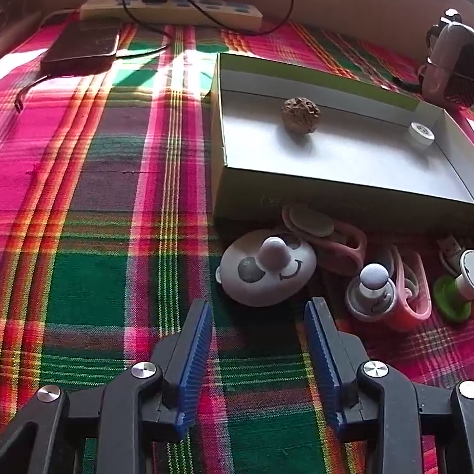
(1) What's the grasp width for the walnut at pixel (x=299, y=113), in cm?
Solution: Just about 2.8 cm.
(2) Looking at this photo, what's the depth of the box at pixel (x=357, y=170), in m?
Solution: The box at pixel (x=357, y=170) sits about 0.229 m away.
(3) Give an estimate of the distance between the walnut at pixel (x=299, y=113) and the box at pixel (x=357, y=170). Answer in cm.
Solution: ~6.0 cm
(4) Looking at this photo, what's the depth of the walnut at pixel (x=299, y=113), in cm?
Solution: Its depth is about 22.4 cm.
